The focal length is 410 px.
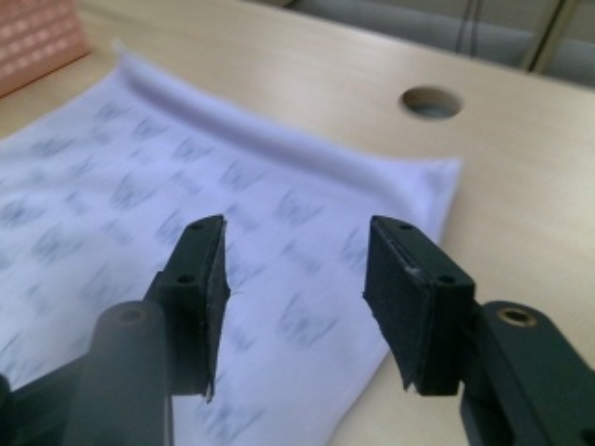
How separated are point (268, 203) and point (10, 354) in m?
0.18

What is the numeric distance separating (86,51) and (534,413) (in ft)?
1.67

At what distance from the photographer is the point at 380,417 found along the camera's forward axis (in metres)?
0.19

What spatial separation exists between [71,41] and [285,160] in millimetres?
293

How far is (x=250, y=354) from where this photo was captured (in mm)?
208

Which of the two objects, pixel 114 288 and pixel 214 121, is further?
pixel 214 121

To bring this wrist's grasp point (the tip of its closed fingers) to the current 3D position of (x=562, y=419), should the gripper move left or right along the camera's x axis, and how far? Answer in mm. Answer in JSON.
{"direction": "right", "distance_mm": 32}

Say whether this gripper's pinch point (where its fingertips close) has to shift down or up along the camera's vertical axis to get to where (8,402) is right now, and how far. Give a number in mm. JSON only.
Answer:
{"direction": "down", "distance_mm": 18}

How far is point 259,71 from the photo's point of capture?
0.39m

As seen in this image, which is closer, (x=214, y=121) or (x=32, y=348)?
(x=32, y=348)

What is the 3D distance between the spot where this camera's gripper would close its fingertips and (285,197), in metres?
0.17

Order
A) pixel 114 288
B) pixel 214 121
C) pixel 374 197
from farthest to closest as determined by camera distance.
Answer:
pixel 214 121, pixel 374 197, pixel 114 288

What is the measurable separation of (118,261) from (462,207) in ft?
0.73

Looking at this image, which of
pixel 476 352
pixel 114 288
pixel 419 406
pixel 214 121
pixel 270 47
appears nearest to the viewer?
pixel 476 352

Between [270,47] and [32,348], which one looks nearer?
[32,348]

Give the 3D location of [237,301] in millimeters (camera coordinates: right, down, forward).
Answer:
(-35, 45, 228)

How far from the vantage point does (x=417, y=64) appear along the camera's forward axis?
38.8 centimetres

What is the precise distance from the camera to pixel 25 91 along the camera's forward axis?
15.17 inches

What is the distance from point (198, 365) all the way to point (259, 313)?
150 mm

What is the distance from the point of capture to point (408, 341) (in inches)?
3.14

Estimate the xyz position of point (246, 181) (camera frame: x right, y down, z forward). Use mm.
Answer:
(-38, -30, 292)

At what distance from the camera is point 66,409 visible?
58 millimetres

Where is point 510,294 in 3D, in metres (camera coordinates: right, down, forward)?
(0.115, 0.039, 0.230)

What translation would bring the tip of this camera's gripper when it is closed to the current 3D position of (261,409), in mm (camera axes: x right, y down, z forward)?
(-16, 83, 79)

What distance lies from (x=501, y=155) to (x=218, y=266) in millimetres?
276

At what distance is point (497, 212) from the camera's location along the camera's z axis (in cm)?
26.8

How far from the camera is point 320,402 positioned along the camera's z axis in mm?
194
